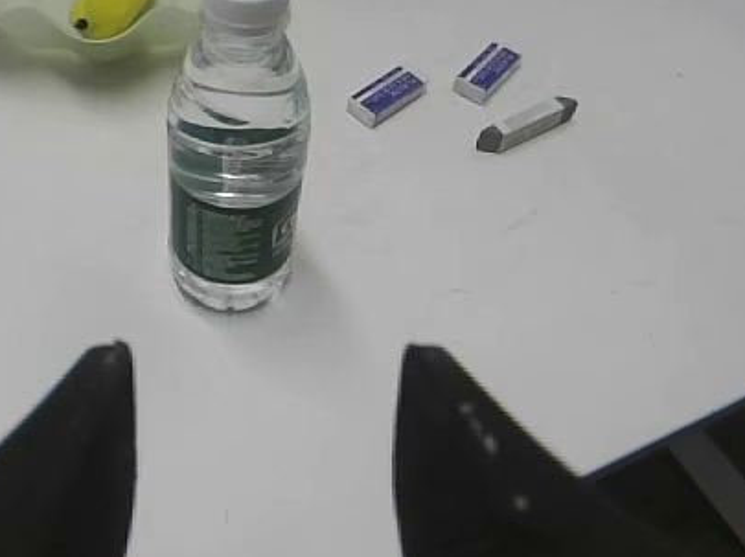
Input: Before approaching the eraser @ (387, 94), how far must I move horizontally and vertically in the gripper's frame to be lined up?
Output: 7.6cm to the right, 7.0cm down.
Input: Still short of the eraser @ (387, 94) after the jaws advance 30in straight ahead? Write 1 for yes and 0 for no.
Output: 0
